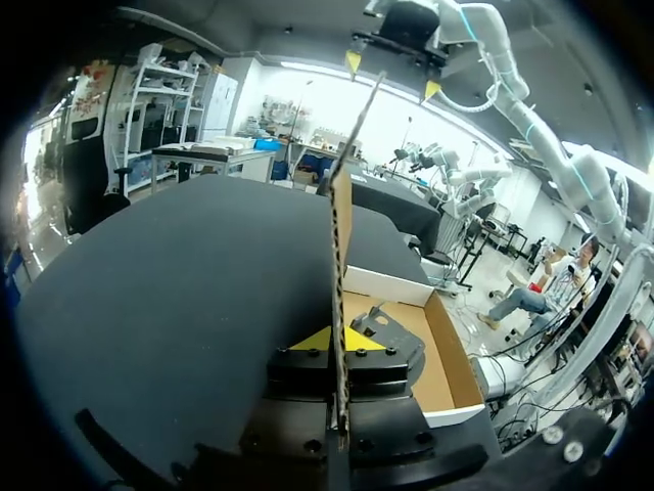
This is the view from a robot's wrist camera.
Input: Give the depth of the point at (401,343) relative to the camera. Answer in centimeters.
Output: Roughly 23.2cm.
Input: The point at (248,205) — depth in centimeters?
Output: Roughly 49.0cm.
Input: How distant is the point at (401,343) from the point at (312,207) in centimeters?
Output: Roughly 45.2cm.
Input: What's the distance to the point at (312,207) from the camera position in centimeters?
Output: Roughly 59.0cm.
